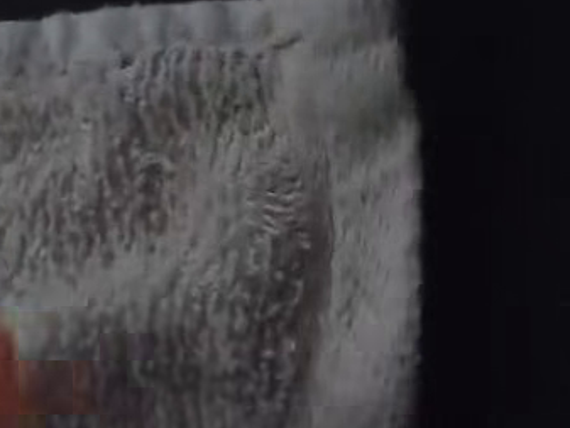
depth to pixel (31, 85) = 136 mm
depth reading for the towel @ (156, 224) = 128 mm
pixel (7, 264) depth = 130 mm
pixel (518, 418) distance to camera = 119 mm
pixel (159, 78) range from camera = 132 mm
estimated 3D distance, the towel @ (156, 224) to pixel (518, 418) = 56 mm
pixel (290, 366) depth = 121 mm
